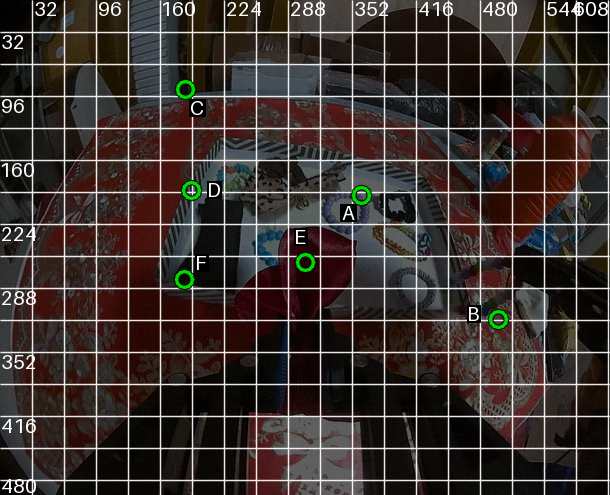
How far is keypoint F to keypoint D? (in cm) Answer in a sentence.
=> Measured in 3D, the distance from keypoint F to keypoint D is 11.1 centimetres.
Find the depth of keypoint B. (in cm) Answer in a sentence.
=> Relative to the camera, keypoint B sits at a depth of 26.2 centimetres.
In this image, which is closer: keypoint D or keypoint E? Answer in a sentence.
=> Weighing keypoint D against keypoint E for camera distance, the nearer is keypoint E.
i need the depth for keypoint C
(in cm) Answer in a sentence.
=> The z-distance from the camera to keypoint C is 87.0 centimetres.
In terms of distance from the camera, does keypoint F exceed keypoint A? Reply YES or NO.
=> NO.
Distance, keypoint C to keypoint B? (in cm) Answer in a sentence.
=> A straight line from keypoint C to keypoint B would be 146.9 centimetres long.
